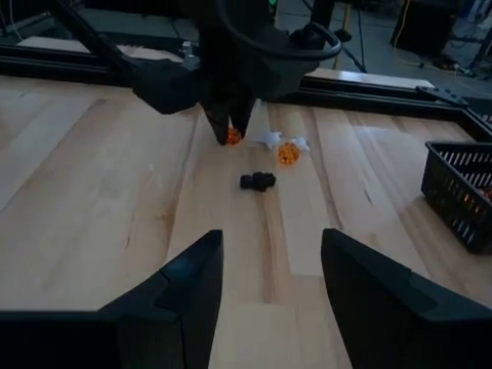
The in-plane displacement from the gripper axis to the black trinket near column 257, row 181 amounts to 0.005 m right and 0.054 m down.
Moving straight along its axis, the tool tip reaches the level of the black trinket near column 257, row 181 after 0.204 m.
